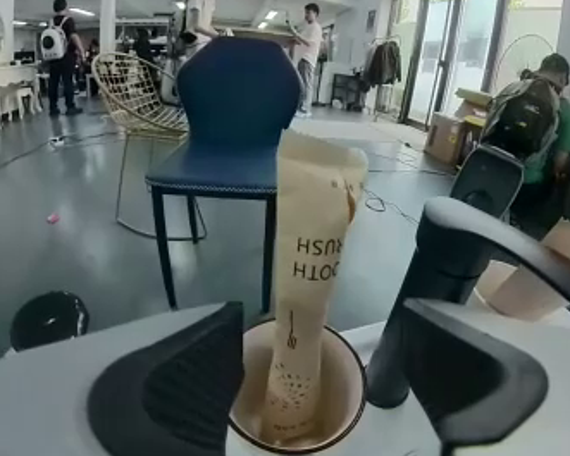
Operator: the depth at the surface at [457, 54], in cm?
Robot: The camera is 268.7 centimeters from the surface at [457, 54].
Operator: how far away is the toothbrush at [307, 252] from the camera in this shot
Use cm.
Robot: The depth is 11.3 centimeters.
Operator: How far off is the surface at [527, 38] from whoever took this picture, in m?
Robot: I'd estimate 1.644 meters.
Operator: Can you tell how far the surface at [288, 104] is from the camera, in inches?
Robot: About 34.4 inches from the camera.
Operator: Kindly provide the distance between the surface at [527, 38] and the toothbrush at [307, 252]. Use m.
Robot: It's about 3.711 meters.
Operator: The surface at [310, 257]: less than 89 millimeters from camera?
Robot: No
